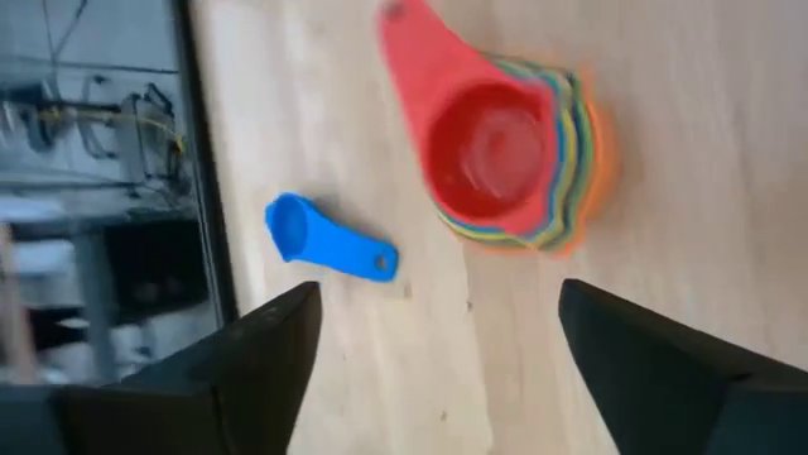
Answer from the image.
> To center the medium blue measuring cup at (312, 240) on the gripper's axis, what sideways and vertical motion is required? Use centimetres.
8.3 to the left / 5.8 down
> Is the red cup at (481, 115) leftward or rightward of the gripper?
right
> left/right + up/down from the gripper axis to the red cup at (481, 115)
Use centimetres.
2.2 to the right / 4.2 up
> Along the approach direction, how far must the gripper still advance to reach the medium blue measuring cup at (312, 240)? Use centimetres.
19.4
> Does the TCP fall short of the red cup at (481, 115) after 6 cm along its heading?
Yep.
